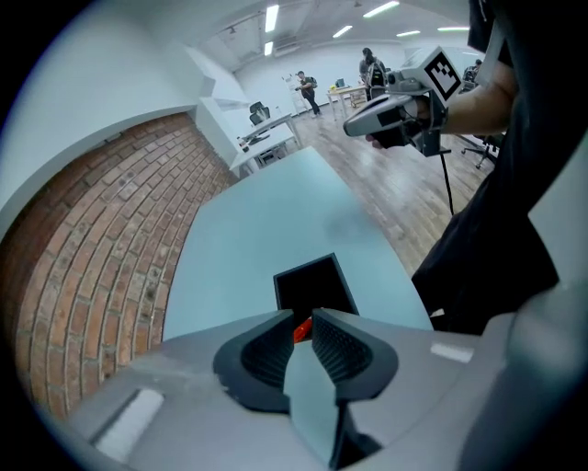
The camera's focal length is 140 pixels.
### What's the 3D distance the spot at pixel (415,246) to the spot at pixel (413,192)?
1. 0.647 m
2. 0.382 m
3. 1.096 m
1.

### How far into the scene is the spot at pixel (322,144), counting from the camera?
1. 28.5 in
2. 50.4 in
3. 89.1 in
3.

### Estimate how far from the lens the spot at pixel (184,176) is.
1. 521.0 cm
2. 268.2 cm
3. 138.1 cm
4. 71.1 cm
4.

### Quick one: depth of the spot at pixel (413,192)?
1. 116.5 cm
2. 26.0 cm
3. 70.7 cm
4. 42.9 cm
1.

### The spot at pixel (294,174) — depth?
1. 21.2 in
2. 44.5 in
1.

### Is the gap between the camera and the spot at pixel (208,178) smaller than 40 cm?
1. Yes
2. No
2.

